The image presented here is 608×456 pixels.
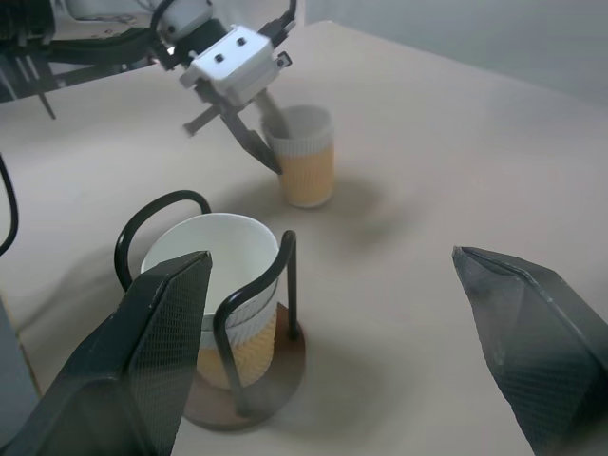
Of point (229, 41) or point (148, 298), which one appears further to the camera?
point (229, 41)

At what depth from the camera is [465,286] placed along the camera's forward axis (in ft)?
0.313

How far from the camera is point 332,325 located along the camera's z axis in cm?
30.3

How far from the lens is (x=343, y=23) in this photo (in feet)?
2.935

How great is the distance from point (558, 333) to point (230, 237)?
0.181 m

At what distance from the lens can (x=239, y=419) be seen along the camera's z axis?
0.815 ft

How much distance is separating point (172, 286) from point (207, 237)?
151 millimetres

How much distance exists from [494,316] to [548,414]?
0.80 inches

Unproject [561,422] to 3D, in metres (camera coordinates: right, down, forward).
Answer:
(0.045, 0.033, 0.064)

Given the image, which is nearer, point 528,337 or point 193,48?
point 528,337

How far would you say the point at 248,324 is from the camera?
19.9 centimetres

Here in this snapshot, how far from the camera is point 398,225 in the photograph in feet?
1.303

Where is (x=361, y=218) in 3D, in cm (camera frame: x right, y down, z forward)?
(6.5, -1.1, 40.3)

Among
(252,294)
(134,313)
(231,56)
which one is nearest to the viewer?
(134,313)

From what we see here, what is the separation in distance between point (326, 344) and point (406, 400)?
68 millimetres

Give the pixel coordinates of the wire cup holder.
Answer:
[221,327]

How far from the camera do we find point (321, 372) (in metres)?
0.275

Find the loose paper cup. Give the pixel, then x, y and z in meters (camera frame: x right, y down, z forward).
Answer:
(306,157), at (0.006, -0.067, 0.349)

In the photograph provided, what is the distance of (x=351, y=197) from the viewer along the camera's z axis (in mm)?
427
